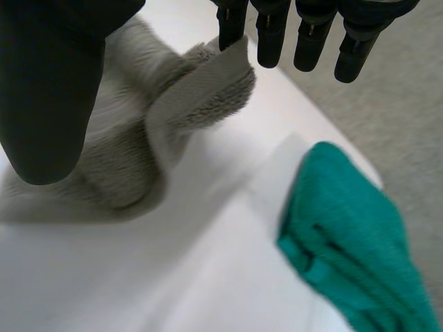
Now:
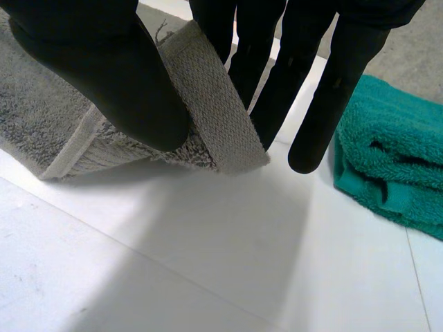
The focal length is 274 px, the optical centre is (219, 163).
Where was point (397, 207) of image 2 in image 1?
[315, 277]
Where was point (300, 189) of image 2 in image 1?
[247, 240]
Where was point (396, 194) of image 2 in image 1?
[318, 267]
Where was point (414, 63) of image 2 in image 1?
[383, 137]
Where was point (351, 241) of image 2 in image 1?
[271, 296]
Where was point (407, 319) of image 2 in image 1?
out of view
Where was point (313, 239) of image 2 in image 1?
[243, 289]
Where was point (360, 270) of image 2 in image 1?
[269, 322]
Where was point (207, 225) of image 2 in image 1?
[165, 259]
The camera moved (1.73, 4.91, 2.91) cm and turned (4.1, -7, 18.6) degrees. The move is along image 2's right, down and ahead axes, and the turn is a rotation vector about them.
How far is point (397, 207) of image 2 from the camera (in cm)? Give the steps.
Same point in image 1: (315, 277)
Lens distortion: small
Corrected for the turn = (315, 277) rotated by (-4.1, 7, -18.6) degrees = (396, 262)
Shift in y = 262 - 207 = 55 px
Pixels from centre = 262 - 163 = 99 px
Depth = (focal length * move down - pixels from centre * move ahead) / shift = (274 * 4.91 - 99 * 2.91) / 55 = (1345.34 - 288.09) / 55 = 1057.25 / 55 = 19.2 cm
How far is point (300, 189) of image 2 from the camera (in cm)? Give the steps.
Same point in image 1: (247, 240)
Lens distortion: small
Corrected for the turn = (247, 240) rotated by (-4.1, 7, -18.6) degrees = (310, 244)
Shift in y = 244 - 189 = 55 px
Pixels from centre = 244 - 163 = 81 px
Depth = (focal length * move down - pixels from centre * move ahead) / shift = (274 * 4.91 - 81 * 2.91) / 55 = (1345.34 - 235.71) / 55 = 1109.63 / 55 = 20.2 cm
